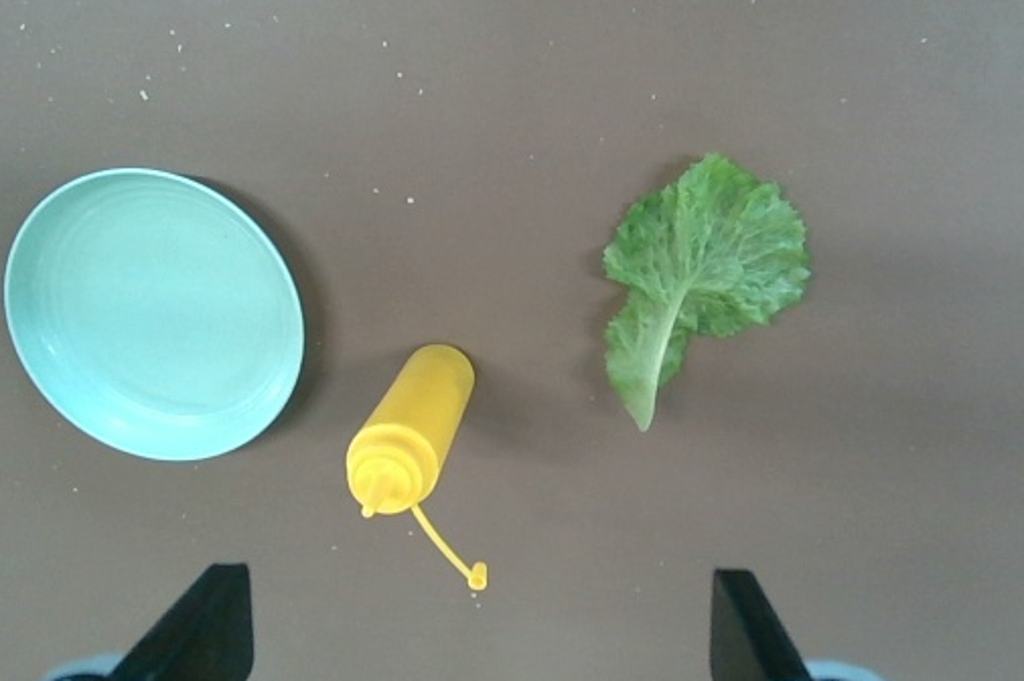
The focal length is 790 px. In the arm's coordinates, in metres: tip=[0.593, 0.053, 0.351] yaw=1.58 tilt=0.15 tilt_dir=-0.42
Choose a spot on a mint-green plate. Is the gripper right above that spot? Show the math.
Mint-green plate: at (151, 303)
Spot straight below the gripper: (551, 258)
Error right in the image ≈ -0.268 m
Error up in the image ≈ -0.030 m
Image right, in the arm's axes = (cos(yaw), sin(yaw)) = (cos(1.58), sin(1.58)) = (-0.009, 1.000)
Image up, in the arm's axes = (-sin(yaw), cos(yaw)) = (-1.000, -0.009)
Move = error right × image right + error up × image up = -0.268 × (-0.009, 1.000) + (-0.030) × (-1.000, -0.009) = (0.032, -0.268) m
Target = tip + move = (0.593, 0.053) + (0.032, -0.268) = (0.625, -0.215) m
Distance to move = √(0.032² + (-0.268)²) = 0.270 m
Lined up (within 0.02 m)? 0.270 ≥ 0.02, so no
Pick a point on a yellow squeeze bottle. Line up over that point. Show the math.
Yellow squeeze bottle: at (398, 450)
Spot straight below the gripper: (551, 258)
Error right in the image ≈ -0.071 m
Error up in the image ≈ -0.067 m
Image right, in the arm's axes = (cos(yaw), sin(yaw)) = (cos(1.58), sin(1.58)) = (-0.009, 1.000)
Image up, in the arm's axes = (-sin(yaw), cos(yaw)) = (-1.000, -0.009)
Move = error right × image right + error up × image up = -0.071 × (-0.009, 1.000) + (-0.067) × (-1.000, -0.009) = (0.068, -0.070) m
Target = tip + move = (0.593, 0.053) + (0.068, -0.070) = (0.661, -0.017) m
Distance to move = √(0.068² + (-0.070)²) = 0.098 m
Already lined up (within 0.02 m)? 0.098 ≥ 0.02, so no
